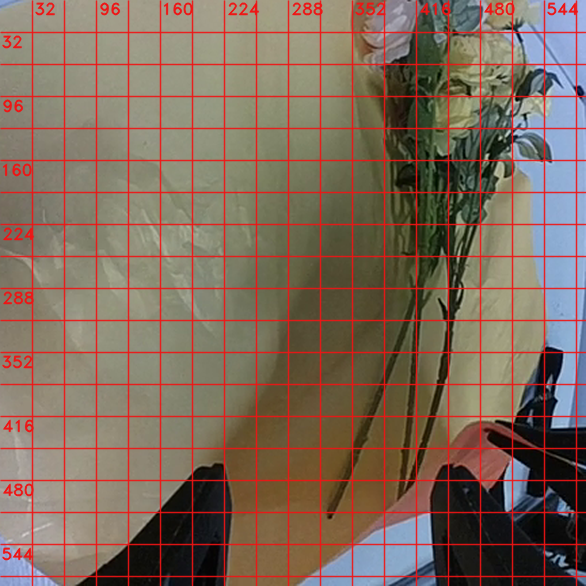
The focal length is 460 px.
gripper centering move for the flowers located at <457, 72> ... Right 0.089 m; up 0.071 m.
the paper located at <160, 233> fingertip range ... 0.165 m.
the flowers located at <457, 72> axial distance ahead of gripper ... 0.287 m.
